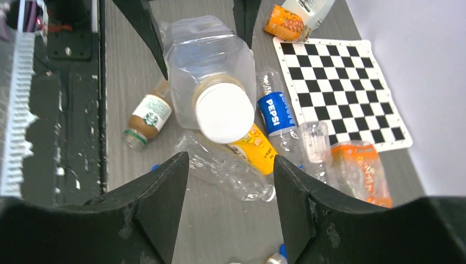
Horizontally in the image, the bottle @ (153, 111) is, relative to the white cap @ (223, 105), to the left.
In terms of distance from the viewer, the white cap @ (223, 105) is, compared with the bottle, closer.
